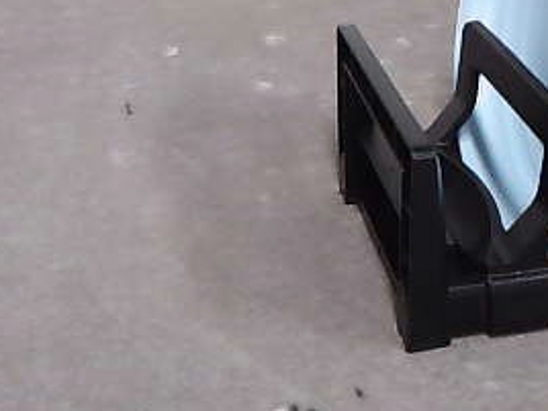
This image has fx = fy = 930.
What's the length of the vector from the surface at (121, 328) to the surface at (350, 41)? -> 5.6 inches
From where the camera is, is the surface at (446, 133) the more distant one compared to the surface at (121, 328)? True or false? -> true
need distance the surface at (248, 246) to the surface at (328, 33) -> 9.3 inches
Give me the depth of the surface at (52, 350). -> 13.0 inches
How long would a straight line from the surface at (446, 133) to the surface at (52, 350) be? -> 7.2 inches
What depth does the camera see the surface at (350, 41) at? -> 14.5 inches
